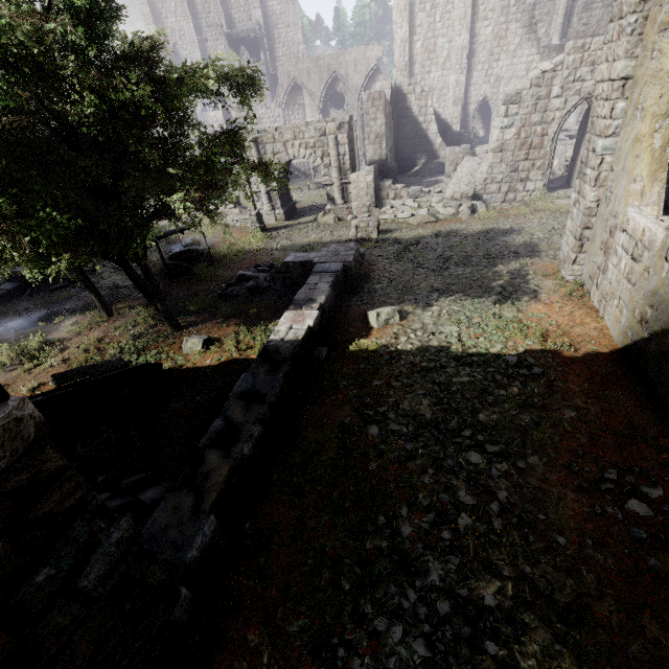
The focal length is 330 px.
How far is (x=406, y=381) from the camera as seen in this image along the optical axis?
276 inches

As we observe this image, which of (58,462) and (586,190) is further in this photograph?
(586,190)

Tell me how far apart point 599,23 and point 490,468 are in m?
48.1

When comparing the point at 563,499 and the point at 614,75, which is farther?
the point at 614,75

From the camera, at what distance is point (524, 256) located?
38.2 ft

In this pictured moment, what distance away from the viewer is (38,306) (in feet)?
43.9

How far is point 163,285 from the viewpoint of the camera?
14.1 metres

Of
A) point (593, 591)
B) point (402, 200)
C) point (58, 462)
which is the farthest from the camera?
point (402, 200)

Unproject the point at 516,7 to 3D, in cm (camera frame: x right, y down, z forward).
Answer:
(1466, -2626, 2689)

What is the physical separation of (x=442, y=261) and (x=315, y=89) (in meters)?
30.7

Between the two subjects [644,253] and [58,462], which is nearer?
[58,462]

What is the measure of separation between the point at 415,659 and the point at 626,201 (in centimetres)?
908

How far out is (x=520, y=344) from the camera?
752cm

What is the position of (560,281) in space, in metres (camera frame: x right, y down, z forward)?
(6.60, -1.54, 9.75)

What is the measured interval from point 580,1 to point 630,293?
143ft

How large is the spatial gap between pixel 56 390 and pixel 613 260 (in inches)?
509

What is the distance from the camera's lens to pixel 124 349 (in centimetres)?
975

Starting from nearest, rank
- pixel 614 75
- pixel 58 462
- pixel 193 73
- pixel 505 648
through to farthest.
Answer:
pixel 58 462, pixel 505 648, pixel 193 73, pixel 614 75

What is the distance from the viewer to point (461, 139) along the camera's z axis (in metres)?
28.2

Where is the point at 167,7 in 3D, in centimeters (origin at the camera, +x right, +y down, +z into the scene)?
(-2185, -4282, 4384)

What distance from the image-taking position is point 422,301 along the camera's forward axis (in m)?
9.88

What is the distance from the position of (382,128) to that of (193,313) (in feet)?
56.6

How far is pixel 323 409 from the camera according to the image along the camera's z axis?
21.7 ft
